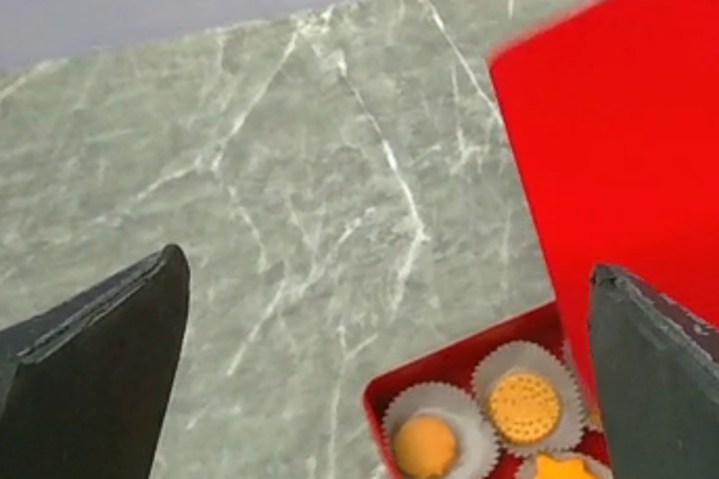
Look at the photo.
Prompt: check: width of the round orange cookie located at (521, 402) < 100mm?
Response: Yes.

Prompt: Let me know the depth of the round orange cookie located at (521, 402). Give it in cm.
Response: ~54.5cm.

